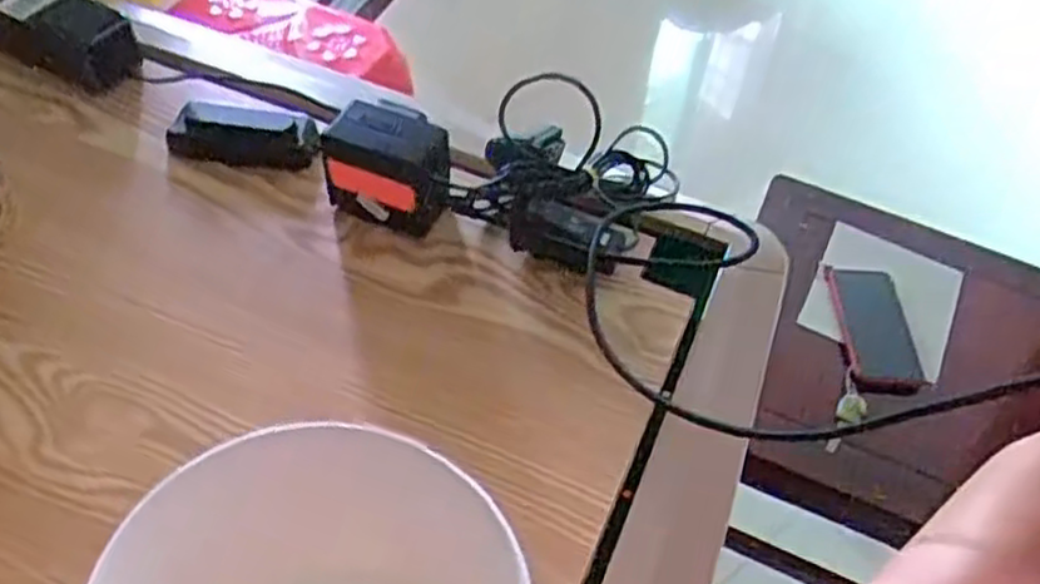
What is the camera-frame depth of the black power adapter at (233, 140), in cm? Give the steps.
Opposite edges: (168, 127), (318, 146)
Actual size across the view ~ 11.6 cm
Size in pixels = sqrt((318 - 168)**2 + (146 - 127)**2) = 151 px
Focal length ~ 890 px
Depth = focal length * actual size / size in pixels = 890 * 11.6 / 151 = 68.4 cm
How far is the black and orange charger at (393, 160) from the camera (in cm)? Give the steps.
Opposite edges: (385, 101), (385, 225)
Actual size across the view ~ 8.6 cm
Size in pixels = 225 - 101 = 124 px
Depth = focal length * actual size / size in pixels = 890 * 8.6 / 124 = 61.7 cm
